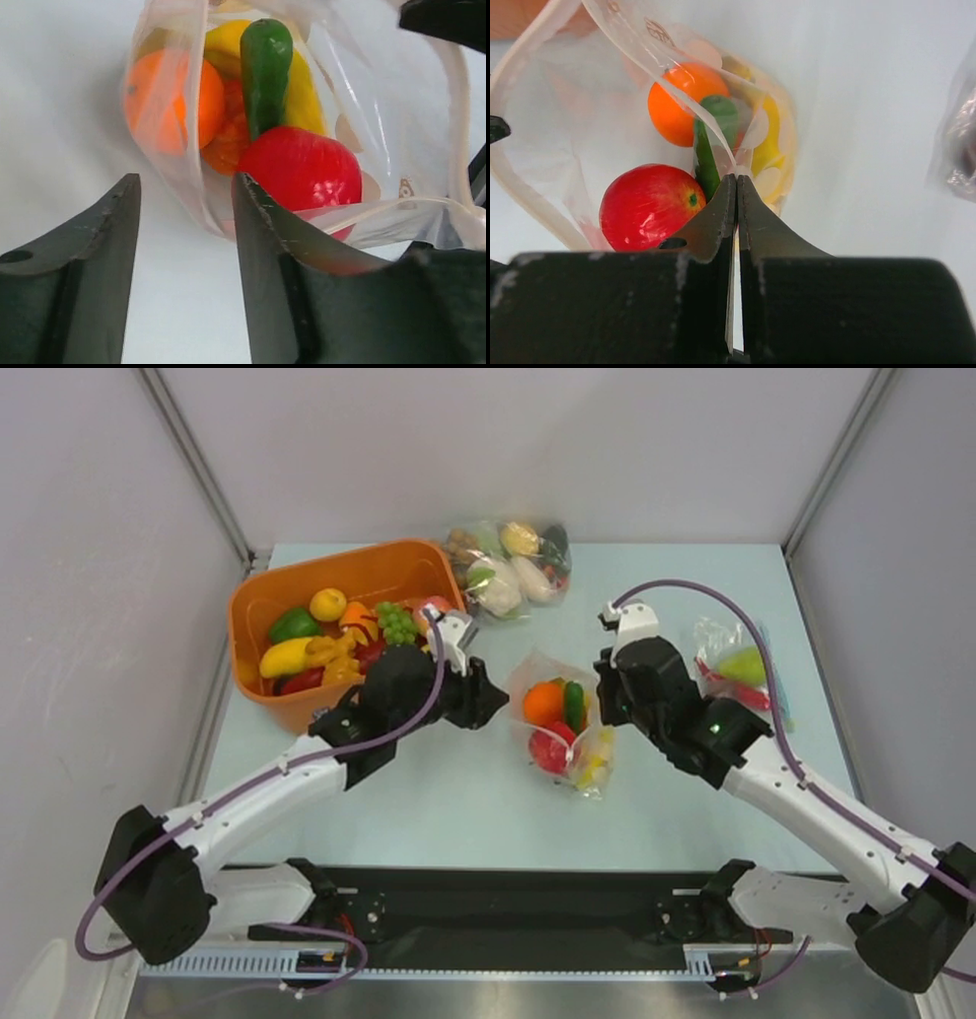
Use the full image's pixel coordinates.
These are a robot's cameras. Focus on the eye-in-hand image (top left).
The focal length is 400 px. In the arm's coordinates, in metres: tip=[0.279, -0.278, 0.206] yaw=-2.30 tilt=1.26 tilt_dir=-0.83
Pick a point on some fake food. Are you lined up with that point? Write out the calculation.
Fake food: at (299, 168)
Where the gripper would land, going straight down: (121, 240)
Error right in the picture ≈ 0.082 m
Error up in the picture ≈ 0.027 m
Picture right, in the arm's axes = (cos(yaw), sin(yaw)) = (cos(-2.30), sin(-2.30)) = (-0.666, -0.746)
Picture up, in the arm's axes = (-sin(yaw), cos(yaw)) = (0.746, -0.666)
Move = error right · picture right + error up · picture up = 0.082 · (-0.666, -0.746) + 0.027 · (0.746, -0.666) = (-0.034, -0.079) m
Target = tip + move = (0.279, -0.278) + (-0.034, -0.079) = (0.245, -0.357) m
Length of the move = √((-0.034)² + (-0.079)²) = 0.086 m
Lined up (within 0.02 m)? 0.086 ≥ 0.02, so no
